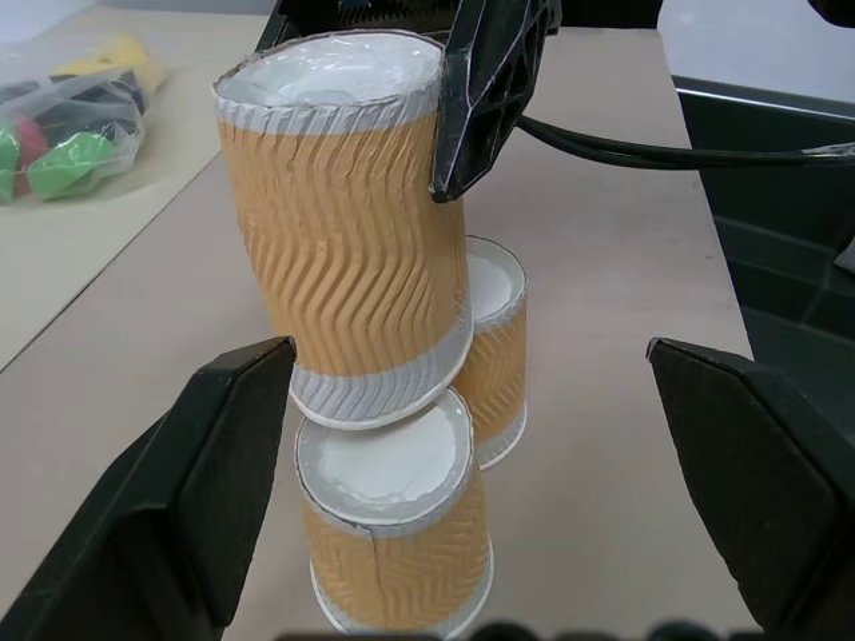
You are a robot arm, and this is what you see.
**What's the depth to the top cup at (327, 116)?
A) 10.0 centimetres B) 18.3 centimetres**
A) 10.0 centimetres

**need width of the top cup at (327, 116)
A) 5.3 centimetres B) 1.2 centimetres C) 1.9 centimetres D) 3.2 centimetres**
A) 5.3 centimetres

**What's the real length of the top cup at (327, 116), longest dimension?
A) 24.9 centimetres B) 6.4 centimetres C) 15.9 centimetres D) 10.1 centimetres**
D) 10.1 centimetres

